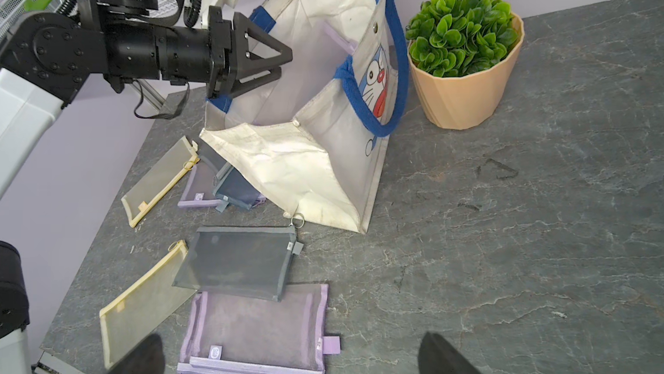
does the gripper need to shift left to line up with the canvas bag near (309, 152)

nope

How far is the canvas bag near (309, 152) in front of your fingers, counting only the direction they point?

259 millimetres

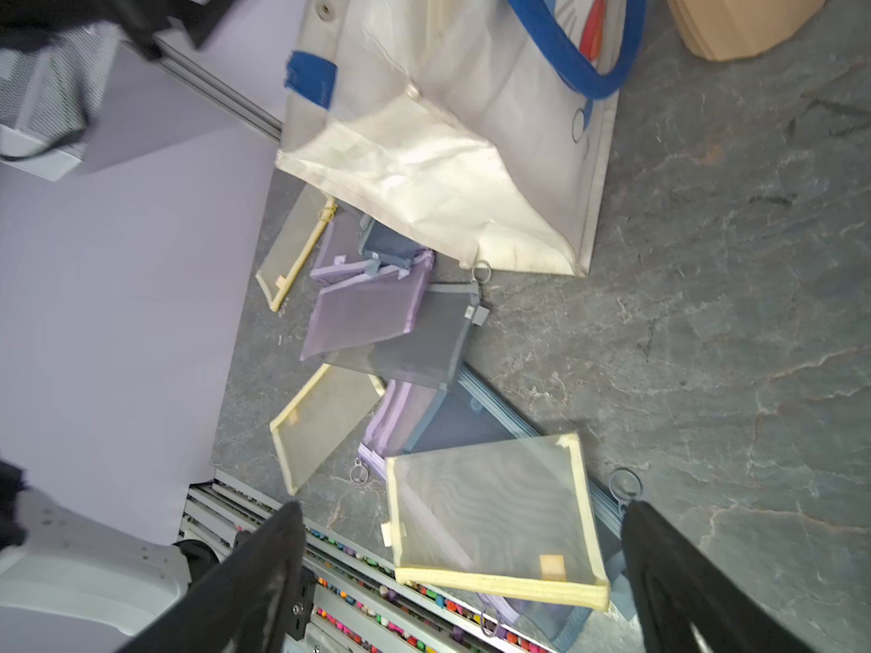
does the gripper need to shift left to line up with the bag near (446, 125)

yep

How far is the bag near (446, 125) in front of your fingers, counting only the direction they point?

164 millimetres

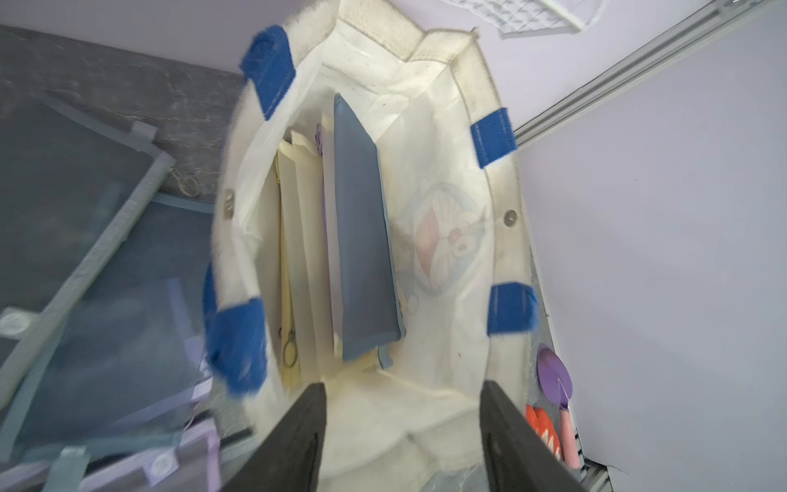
does the gripper need to shift left to line up with the bag near (411, 79)

nope

How far is the bag near (411, 79) in front of your fingers, counting only the direction they point?

227 millimetres

